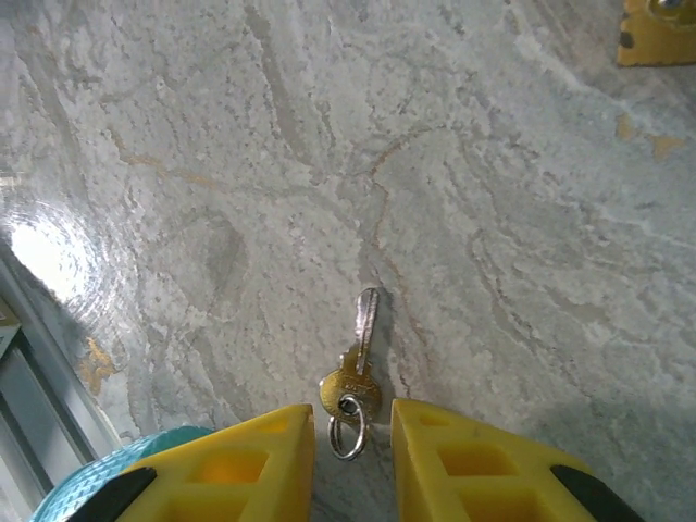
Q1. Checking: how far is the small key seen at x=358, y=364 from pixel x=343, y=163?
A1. Roughly 50 mm

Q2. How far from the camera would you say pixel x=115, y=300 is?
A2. Roughly 140 mm

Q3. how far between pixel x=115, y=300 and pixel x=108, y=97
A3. Roughly 66 mm

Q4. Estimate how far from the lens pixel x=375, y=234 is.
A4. Roughly 103 mm

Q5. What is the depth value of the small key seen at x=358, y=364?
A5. Roughly 105 mm

